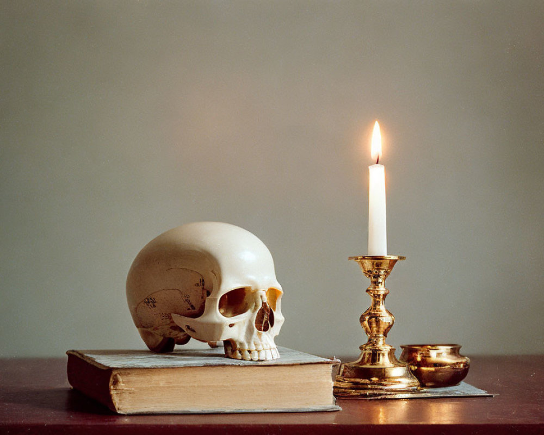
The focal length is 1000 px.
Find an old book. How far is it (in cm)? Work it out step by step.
Location: (203, 382)
Opposite edges: (68, 378), (332, 386)
Apparent size = √((332 - 68)² + (386 - 378)²) = 264 px
True size ≈ 29.1 cm
Distance from the camera = focal length · true size / apparent size = 1000 · 29.1 / 264 = 110.2 cm
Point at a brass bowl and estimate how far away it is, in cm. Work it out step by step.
Location: (436, 364)
Opposite edges: (400, 355), (468, 371)
Apparent size = √((468 - 400)² + (371 - 355)²) = 70 px
True size ≈ 8.6 cm
Distance from the camera = focal length · true size / apparent size = 1000 · 8.6 / 70 = 122.9 cm
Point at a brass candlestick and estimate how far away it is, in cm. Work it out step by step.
Location: (375, 349)
Opposite edges: (371, 395), (379, 256)
Apparent size = √((379 - 371)² + (395 - 256)²) = 139 px
True size ≈ 16.9 cm
Distance from the camera = focal length · true size / apparent size = 1000 · 16.9 / 139 = 121.6 cm
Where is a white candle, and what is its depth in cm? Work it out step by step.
Location: (377, 200)
Opposite edges: (376, 122), (377, 254)
Apparent size = √((377 - 376)² + (254 - 122)²) = 132 px
True size ≈ 16.1 cm
Distance from the camera = focal length · true size / apparent size = 1000 · 16.1 / 132 = 122.0 cm
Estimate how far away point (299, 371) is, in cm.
111.3
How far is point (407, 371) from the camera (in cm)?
122.6
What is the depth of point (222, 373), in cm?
110.2
